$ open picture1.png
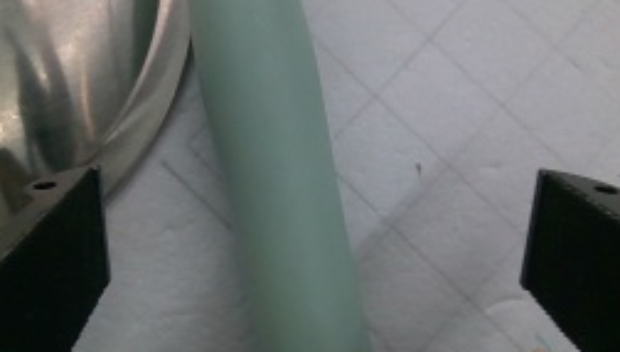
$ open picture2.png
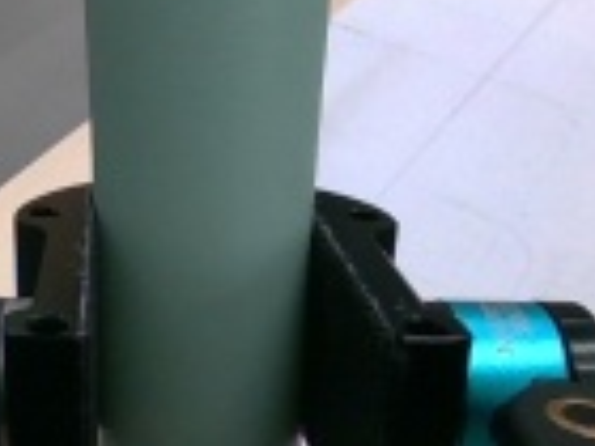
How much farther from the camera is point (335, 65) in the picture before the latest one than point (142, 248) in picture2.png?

3.7 cm.

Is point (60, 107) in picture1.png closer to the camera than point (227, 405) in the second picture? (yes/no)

No.

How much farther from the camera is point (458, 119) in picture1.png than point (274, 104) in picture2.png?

4.1 cm.

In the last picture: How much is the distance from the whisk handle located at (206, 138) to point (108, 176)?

1.1 cm.

